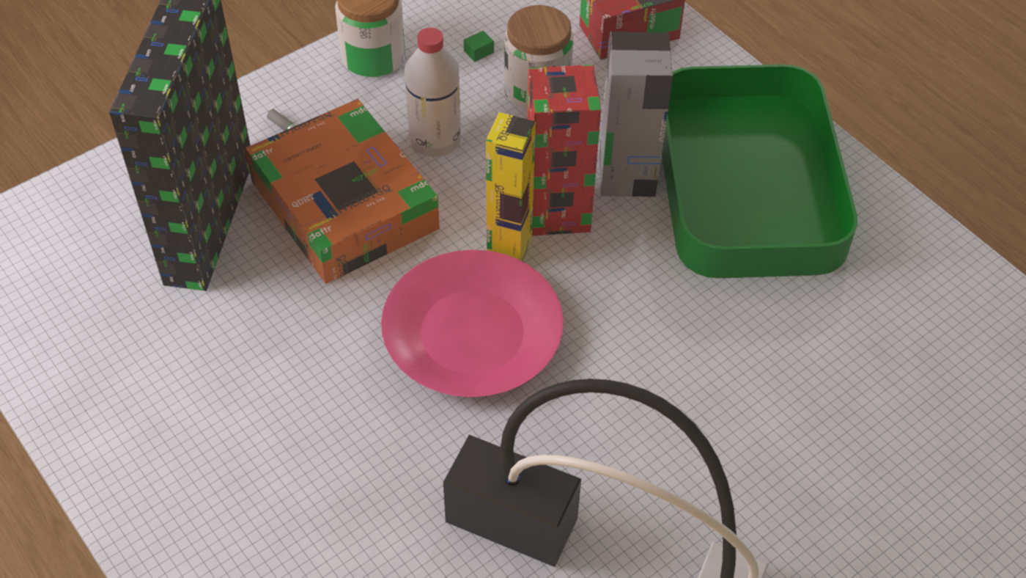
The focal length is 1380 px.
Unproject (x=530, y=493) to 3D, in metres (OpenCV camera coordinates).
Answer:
(0.017, 0.196, 1.324)

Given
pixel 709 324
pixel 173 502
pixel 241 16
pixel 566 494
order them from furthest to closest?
pixel 241 16 > pixel 709 324 > pixel 173 502 > pixel 566 494

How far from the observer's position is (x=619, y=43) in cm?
154.0

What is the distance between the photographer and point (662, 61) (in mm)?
1524

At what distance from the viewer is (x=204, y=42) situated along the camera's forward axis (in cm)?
146.0

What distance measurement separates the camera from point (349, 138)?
1.640m

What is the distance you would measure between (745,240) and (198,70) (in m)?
0.653

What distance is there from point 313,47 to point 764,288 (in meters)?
0.681

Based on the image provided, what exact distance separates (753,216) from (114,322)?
2.468ft

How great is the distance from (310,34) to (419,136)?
53.93 inches

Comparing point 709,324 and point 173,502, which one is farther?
point 709,324

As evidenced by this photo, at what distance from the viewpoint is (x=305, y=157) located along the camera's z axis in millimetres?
1621

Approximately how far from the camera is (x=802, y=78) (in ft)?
5.708

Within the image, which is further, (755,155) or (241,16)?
(241,16)

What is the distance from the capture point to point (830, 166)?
5.502 ft

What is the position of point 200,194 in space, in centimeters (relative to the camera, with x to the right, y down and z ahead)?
(-34.2, -10.3, 150.9)

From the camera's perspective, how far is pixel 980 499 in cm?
142.3

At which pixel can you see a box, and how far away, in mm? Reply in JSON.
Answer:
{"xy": [343, 190], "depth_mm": 1590}
